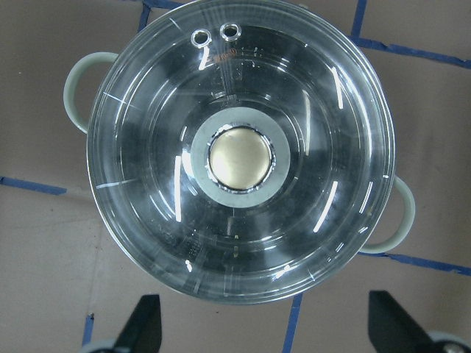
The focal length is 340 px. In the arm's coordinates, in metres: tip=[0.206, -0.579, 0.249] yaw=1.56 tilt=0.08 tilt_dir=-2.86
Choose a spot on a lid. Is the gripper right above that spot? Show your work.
Lid: pixel (241, 139)
Where the gripper would land: (253, 222)
Gap right in the image ≈ -0.010 m
Gap up in the image ≈ 0.082 m
Image right, in the arm's axes = (cos(yaw), sin(yaw)) = (cos(1.56), sin(1.56)) = (0.011, 1.000)
Image up, in the arm's axes = (-sin(yaw), cos(yaw)) = (-1.000, 0.011)
Move = gap right × image right + gap up × image up = -0.010 × (0.011, 1.000) + 0.082 × (-1.000, 0.011) = (-0.082, -0.009) m
Goal = tip + move = (0.206, -0.579) + (-0.082, -0.009) = (0.124, -0.588) m
Length of the move = √((-0.082)² + (-0.009)²) = 0.082 m
Lined up (within 0.02 m)? 0.082 ≥ 0.02, so no
